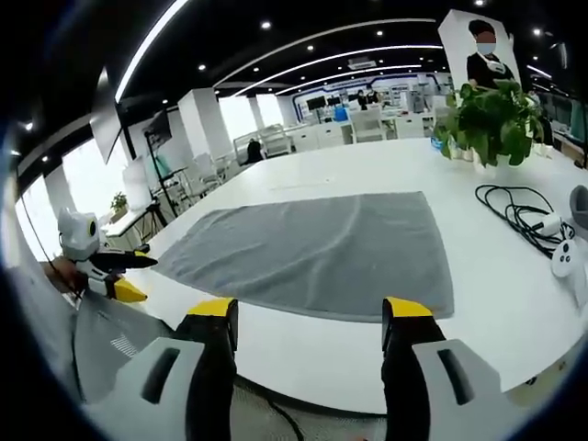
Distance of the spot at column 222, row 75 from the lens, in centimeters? 360.3
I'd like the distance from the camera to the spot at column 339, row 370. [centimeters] 15.7
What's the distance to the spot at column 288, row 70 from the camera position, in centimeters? 449.5
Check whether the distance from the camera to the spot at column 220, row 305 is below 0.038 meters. no
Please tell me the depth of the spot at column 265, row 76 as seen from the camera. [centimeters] 471.1
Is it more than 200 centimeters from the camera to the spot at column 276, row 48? yes
